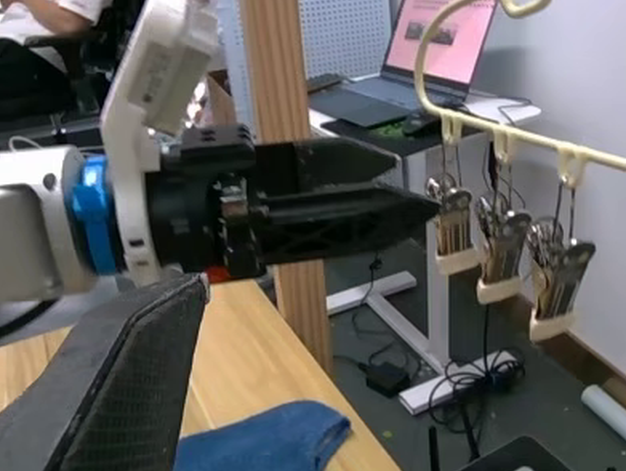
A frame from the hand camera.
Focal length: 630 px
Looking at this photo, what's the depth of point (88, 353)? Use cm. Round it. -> 8 centimeters.
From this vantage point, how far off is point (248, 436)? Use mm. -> 468 millimeters.
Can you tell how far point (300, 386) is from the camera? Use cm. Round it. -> 53 centimeters.
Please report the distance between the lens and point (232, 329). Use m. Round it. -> 0.61 meters.
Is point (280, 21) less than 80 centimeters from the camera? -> Yes.
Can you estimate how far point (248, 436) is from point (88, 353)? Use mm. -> 415 millimeters.
